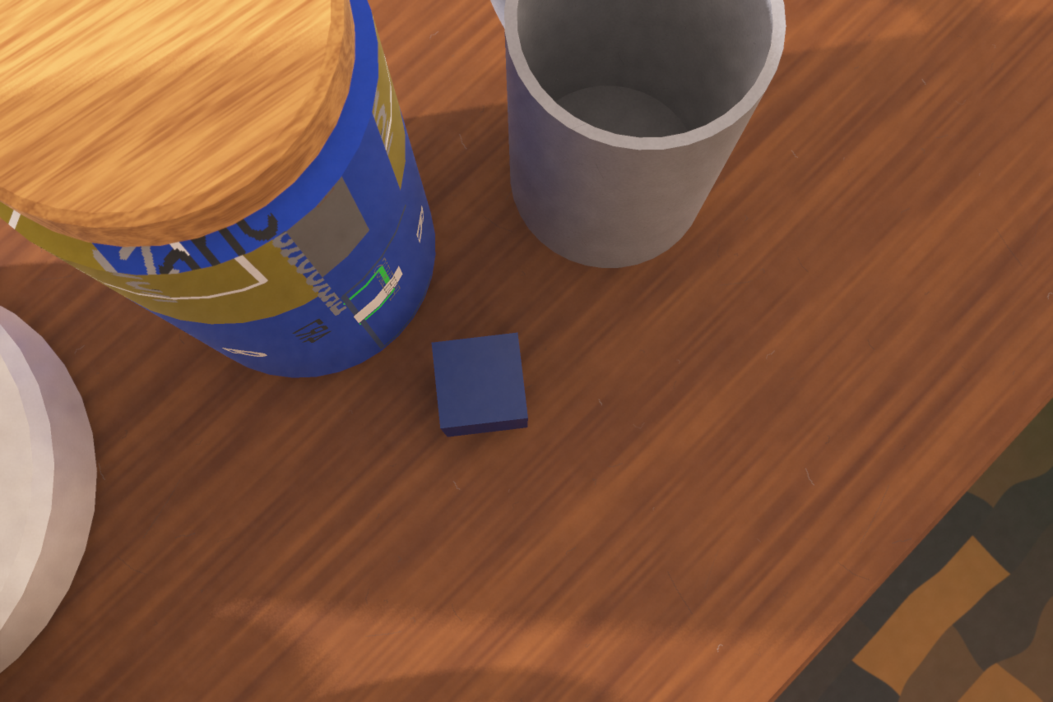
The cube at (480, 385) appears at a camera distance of 0.277 m.
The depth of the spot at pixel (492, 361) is 0.278 m.
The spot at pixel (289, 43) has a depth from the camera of 0.165 m.
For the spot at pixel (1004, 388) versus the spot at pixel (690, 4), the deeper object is the spot at pixel (1004, 388).
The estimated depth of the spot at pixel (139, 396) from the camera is 0.302 m.
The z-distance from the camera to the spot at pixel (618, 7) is 0.270 m.
